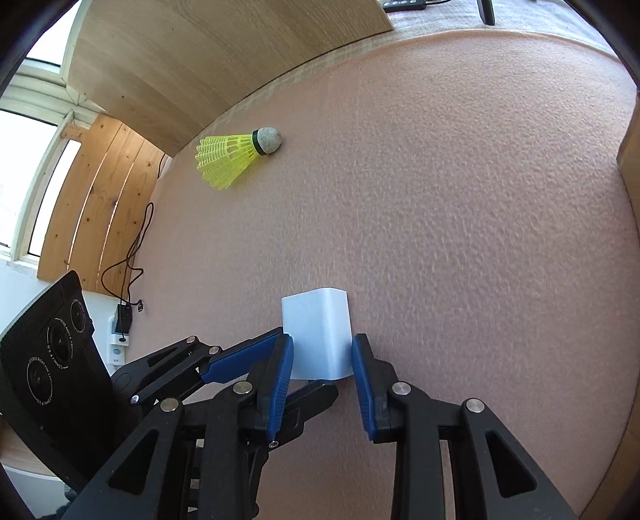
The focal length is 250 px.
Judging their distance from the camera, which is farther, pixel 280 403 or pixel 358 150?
pixel 358 150

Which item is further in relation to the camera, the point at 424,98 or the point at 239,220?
the point at 239,220

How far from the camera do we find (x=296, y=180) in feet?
0.61

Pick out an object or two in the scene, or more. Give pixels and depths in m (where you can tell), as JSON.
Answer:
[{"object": "pink desk", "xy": [460, 224], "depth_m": 0.111}, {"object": "yellow shuttlecock", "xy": [236, 156], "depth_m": 0.204}, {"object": "wooden board", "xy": [192, 56]}, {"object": "white charger", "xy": [316, 336], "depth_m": 0.118}]

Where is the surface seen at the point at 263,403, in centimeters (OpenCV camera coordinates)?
(-1.7, 3.7, 6.3)

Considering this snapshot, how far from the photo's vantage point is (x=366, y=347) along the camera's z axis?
0.336 feet

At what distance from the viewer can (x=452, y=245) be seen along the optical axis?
0.370 ft

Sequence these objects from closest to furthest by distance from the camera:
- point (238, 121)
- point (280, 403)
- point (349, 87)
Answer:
point (280, 403)
point (349, 87)
point (238, 121)

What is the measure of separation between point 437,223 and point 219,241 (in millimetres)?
207

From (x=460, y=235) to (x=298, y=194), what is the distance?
0.12 metres

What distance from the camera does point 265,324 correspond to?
0.18m

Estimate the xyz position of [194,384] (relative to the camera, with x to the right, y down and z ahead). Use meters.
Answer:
(-0.074, 0.063, 0.121)

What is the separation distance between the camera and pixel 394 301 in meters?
0.13

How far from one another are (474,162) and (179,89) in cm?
45.7

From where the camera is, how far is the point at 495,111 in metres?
0.10

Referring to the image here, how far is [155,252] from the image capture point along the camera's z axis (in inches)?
14.86

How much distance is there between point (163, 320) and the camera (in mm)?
300

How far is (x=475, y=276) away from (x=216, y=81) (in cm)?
42.8
